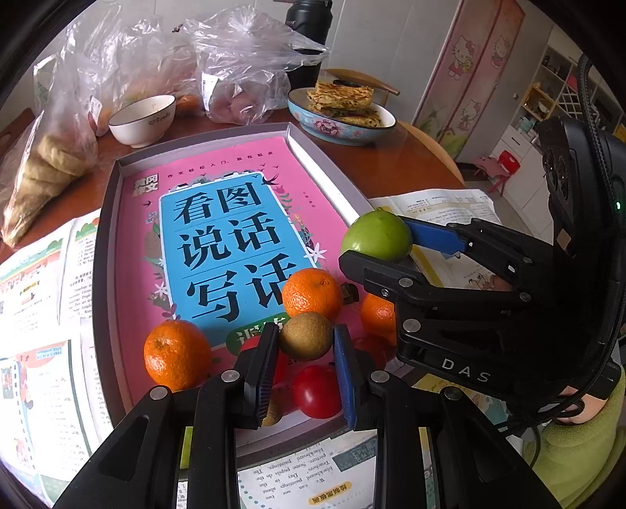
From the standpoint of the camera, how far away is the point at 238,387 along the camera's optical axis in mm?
77

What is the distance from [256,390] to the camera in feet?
0.243

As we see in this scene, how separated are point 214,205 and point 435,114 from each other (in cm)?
181.3

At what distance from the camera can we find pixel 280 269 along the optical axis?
0.184m

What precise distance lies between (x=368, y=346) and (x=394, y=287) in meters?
0.046

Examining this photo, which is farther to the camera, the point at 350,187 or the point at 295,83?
the point at 295,83

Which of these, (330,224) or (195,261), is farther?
(330,224)

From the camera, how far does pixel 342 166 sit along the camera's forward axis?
0.297 metres

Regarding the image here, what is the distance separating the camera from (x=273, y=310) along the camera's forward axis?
0.165 m

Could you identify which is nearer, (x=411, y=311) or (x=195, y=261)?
(x=411, y=311)

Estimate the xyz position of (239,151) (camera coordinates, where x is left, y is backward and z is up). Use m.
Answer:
(0.082, -0.259, 0.140)

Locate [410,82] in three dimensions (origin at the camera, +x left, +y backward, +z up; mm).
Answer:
(-619, -1040, 1123)

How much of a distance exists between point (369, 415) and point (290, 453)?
57mm

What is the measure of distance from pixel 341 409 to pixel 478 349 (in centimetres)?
8.3

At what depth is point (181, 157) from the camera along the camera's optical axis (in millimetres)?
237

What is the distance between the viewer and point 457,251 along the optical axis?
0.142m

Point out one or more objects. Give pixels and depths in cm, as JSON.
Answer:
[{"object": "red tomato", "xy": [317, 391], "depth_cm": 11.5}, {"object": "small brown kiwi", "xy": [305, 336], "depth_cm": 11.0}, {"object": "shallow grey box", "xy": [105, 219], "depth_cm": 15.5}]

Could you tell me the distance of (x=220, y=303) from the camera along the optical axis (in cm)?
16.0
